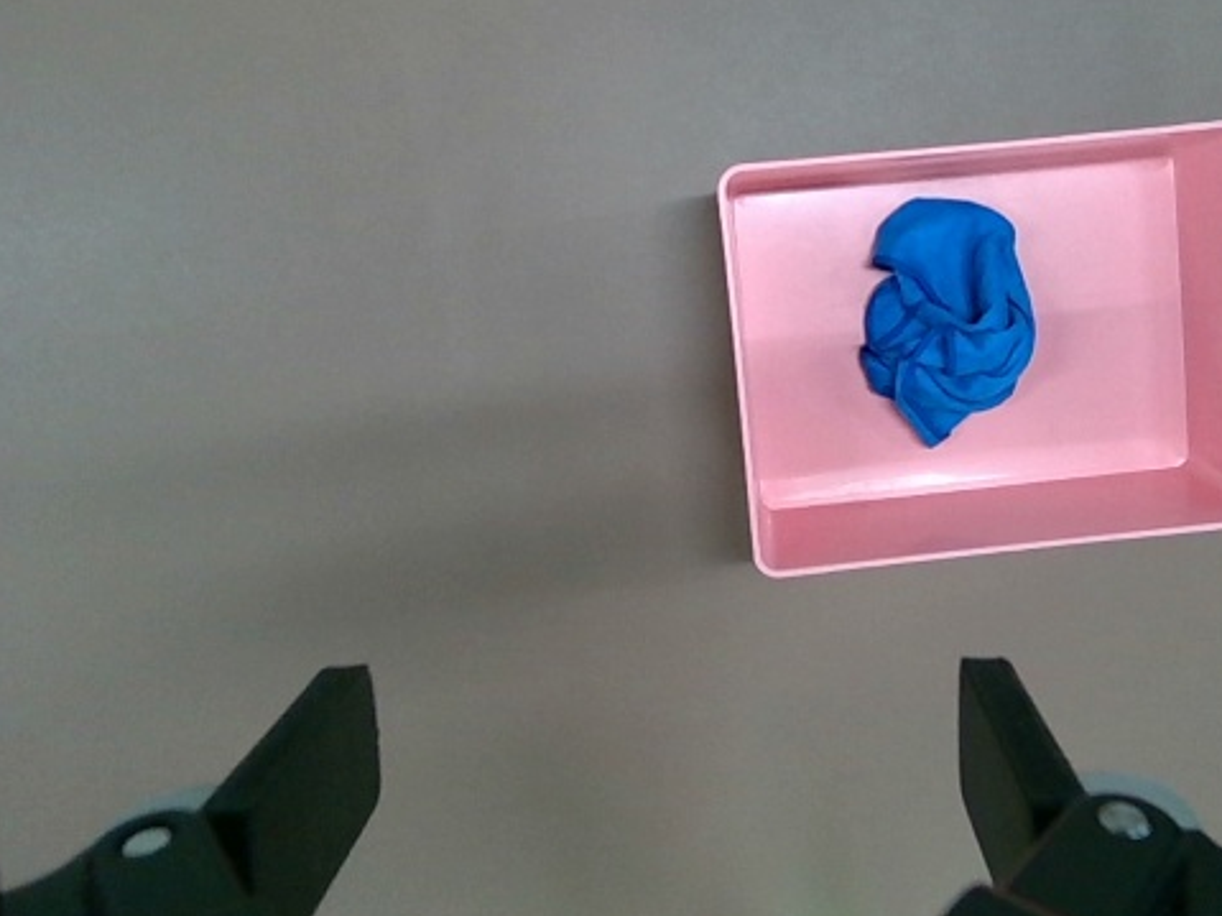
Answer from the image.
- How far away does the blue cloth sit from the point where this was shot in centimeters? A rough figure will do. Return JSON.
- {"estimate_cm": 62}
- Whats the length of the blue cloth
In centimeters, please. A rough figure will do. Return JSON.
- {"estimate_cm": 16}
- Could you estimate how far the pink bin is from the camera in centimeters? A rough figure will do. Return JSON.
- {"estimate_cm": 67}
